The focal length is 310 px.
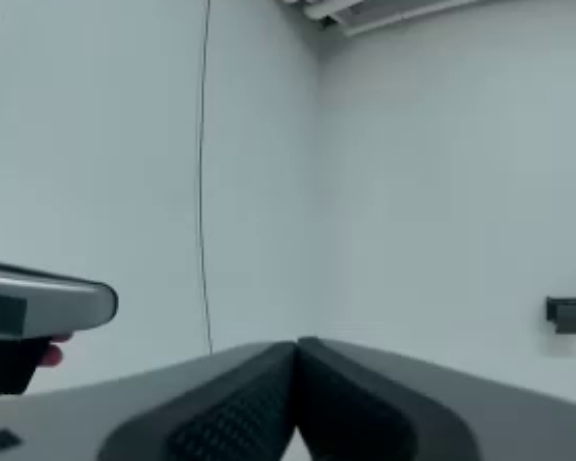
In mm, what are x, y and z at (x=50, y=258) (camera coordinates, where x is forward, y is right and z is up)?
(606, -522, -76)

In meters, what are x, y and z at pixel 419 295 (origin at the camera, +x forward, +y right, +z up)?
(1.255, 0.542, -0.283)

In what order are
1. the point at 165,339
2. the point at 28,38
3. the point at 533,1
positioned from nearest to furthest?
the point at 28,38 < the point at 165,339 < the point at 533,1

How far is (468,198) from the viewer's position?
1171 millimetres

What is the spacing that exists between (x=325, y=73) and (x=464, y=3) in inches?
32.70

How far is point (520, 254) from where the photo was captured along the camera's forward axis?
1.044 m

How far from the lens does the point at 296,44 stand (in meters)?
1.420

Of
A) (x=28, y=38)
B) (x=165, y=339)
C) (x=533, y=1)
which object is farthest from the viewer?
(x=533, y=1)

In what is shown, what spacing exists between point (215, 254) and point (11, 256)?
588 millimetres

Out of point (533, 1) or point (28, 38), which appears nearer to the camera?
point (28, 38)

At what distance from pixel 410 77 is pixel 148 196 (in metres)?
1.292

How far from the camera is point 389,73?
4.617ft

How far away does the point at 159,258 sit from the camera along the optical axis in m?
0.844

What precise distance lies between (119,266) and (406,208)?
1.119 m

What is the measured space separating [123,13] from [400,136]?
1209 mm

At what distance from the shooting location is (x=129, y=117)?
0.749m

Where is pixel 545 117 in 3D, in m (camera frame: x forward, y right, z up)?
(0.999, 1.054, 0.429)

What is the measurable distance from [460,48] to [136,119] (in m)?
1.425

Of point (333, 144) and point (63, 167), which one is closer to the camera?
point (63, 167)

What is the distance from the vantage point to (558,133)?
0.970m

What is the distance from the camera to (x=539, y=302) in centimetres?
98.9

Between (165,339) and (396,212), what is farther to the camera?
(396,212)

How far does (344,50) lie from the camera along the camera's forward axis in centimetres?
157.8
